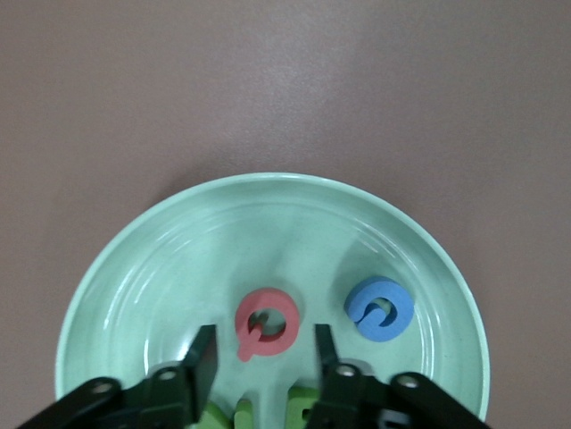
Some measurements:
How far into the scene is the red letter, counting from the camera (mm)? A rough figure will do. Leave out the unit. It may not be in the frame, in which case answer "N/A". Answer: 178
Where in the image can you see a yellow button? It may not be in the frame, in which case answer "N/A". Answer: N/A
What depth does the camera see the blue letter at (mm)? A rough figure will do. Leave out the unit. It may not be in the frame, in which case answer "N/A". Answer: 171
